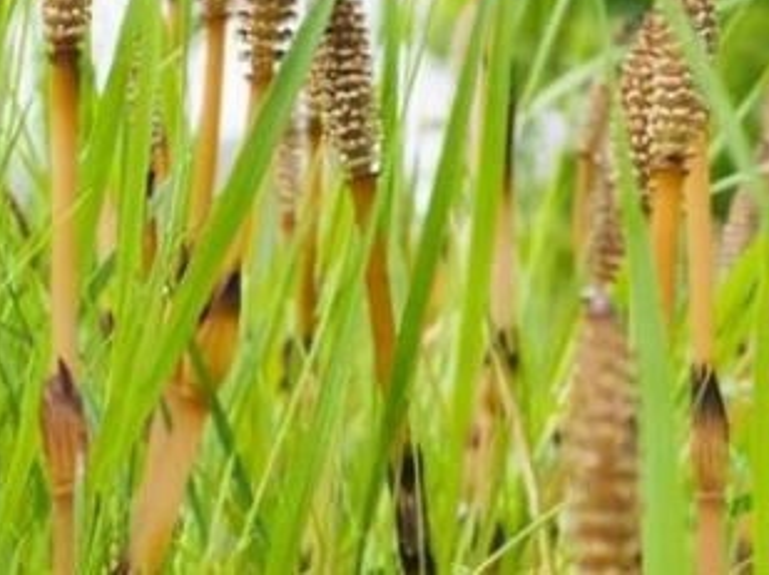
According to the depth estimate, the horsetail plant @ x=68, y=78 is 0.596 m from the camera.
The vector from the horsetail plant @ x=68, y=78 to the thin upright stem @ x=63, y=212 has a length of 0.025 m.
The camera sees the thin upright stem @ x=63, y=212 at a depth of 0.582 m.
